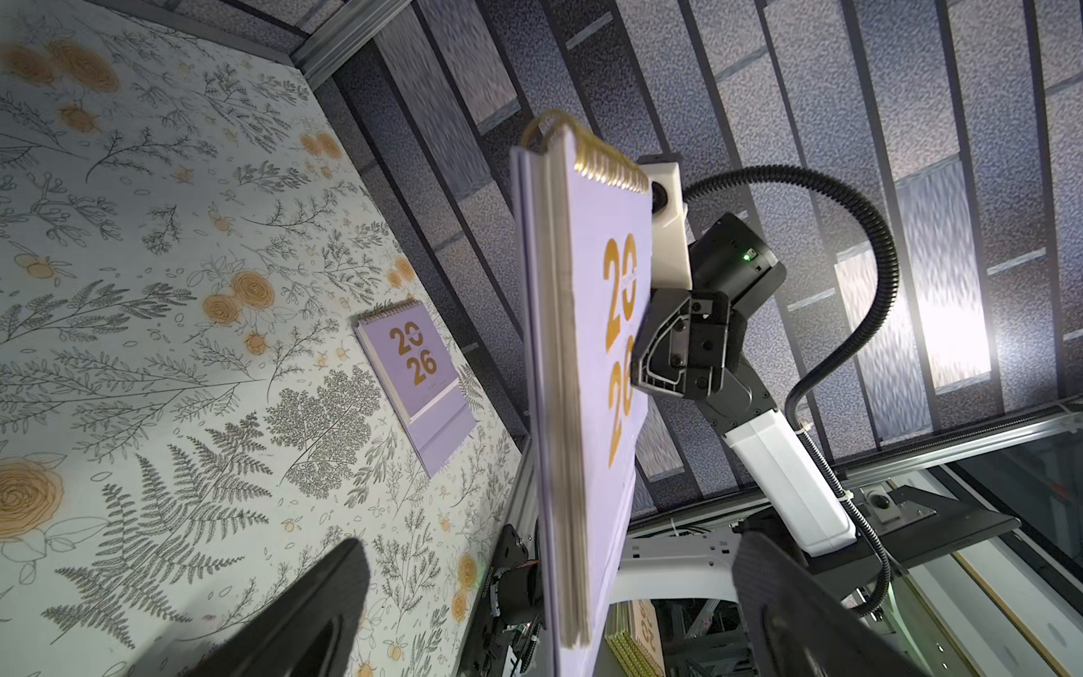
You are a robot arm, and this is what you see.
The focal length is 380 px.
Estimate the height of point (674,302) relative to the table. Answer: 36.5 cm
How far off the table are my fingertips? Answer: 31.2 cm
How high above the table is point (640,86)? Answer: 44.2 cm
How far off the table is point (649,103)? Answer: 44.5 cm
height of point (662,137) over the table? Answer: 44.5 cm
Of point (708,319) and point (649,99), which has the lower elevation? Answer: point (708,319)
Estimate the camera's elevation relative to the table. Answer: 36.0 cm
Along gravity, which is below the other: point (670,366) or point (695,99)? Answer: point (670,366)
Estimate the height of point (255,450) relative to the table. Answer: 0.0 cm
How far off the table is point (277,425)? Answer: 0.0 cm
